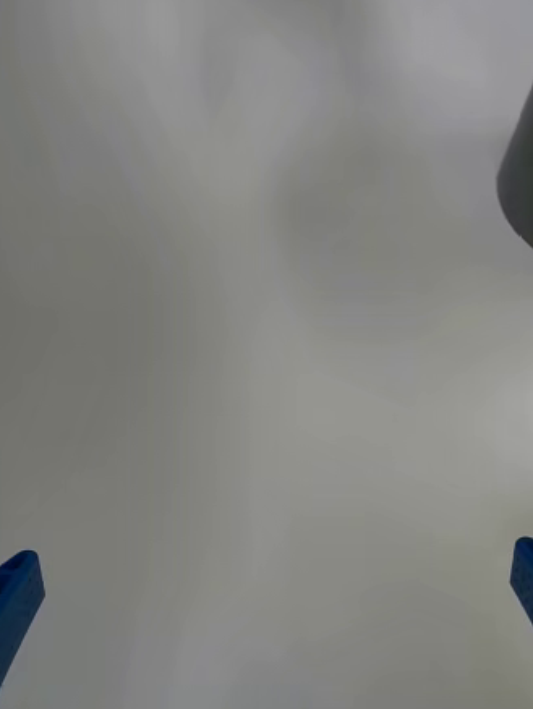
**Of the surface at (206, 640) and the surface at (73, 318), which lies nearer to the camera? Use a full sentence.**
From the camera's viewpoint, the closer of the surface at (206, 640) and the surface at (73, 318) is the surface at (206, 640).

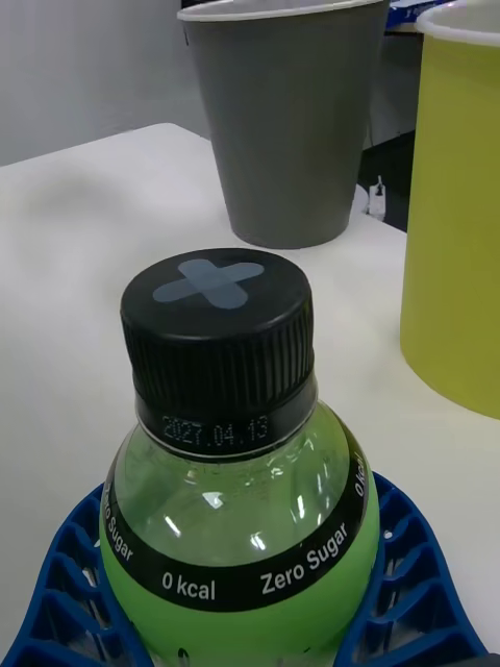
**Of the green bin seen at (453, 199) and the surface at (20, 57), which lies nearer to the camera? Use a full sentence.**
From the camera's viewpoint, the closer of the green bin seen at (453, 199) and the surface at (20, 57) is the green bin seen at (453, 199).

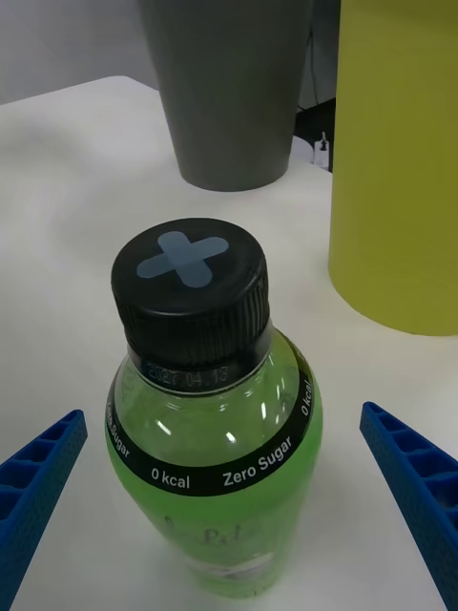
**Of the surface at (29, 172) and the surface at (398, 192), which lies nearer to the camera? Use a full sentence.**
From the camera's viewpoint, the closer of the surface at (29, 172) and the surface at (398, 192) is the surface at (398, 192).

